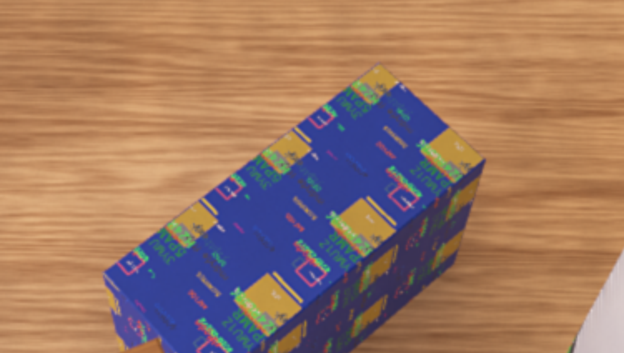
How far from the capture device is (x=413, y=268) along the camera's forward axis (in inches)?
24.00

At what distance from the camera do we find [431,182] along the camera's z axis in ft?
1.842

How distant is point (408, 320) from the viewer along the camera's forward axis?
644 mm

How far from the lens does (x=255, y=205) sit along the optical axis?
55.3 cm

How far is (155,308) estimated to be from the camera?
20.85 inches

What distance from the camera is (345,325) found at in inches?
23.39
